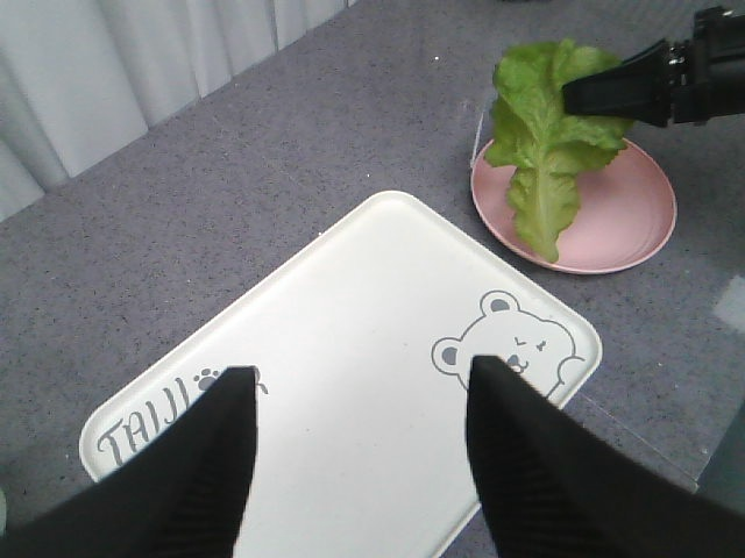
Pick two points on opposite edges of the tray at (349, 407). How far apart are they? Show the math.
Actual size ≈ 26.5 cm
Edge pixels: (228, 307), (475, 511)
Apparent size = √((475 − 228)² + (511 − 307)²) = 320 px
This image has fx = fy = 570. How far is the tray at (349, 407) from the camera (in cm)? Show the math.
Depth = focal length × actual size ÷ apparent size = 570 × 26.5 ÷ 320 = 47.2 cm
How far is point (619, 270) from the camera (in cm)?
52.3
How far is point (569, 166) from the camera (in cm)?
48.3
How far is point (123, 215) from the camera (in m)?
0.604
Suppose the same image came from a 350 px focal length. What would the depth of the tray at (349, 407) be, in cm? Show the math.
Depth = focal length × actual size ÷ apparent size = 350 × 26.5 ÷ 320 = 29.0 cm
